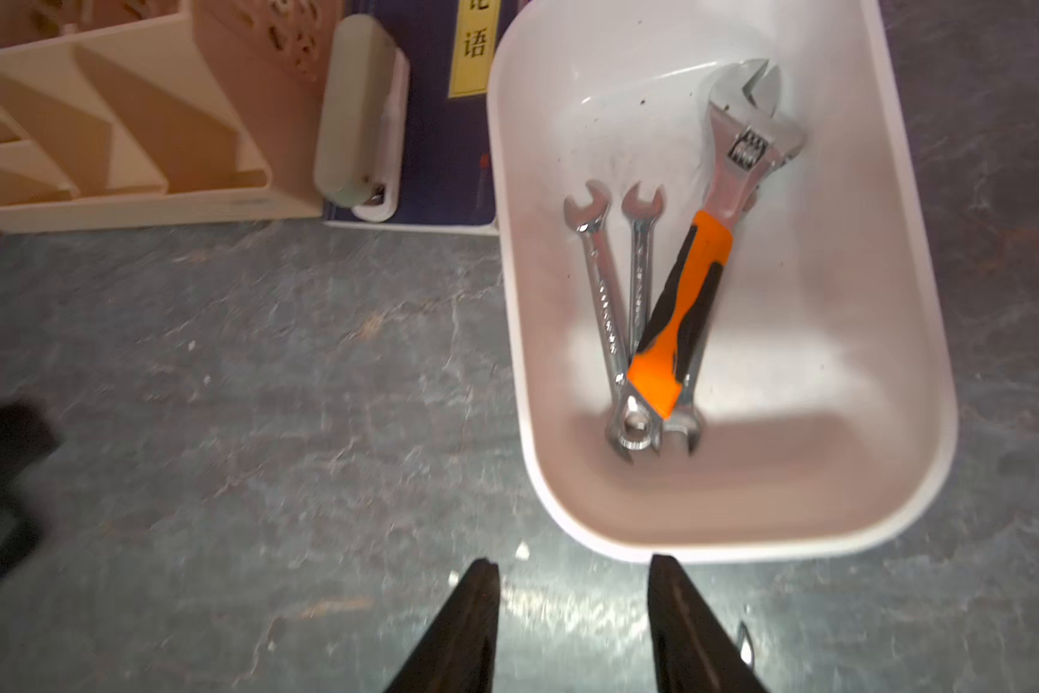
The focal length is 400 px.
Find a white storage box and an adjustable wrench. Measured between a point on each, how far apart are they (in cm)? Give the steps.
White storage box: at (824, 398), depth ≈ 20.9 cm
Adjustable wrench: at (760, 141), depth ≈ 21.4 cm
Gap across the image ≈ 13.0 cm
Depth gap = 21.4 − 20.9 = 0.5 cm
Total distance = √(gap across the image² + depth gap²) = √(13.0² + 0.5²) = 13.0 cm
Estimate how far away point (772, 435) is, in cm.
21.3
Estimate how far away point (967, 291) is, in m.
0.20
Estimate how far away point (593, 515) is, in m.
0.18
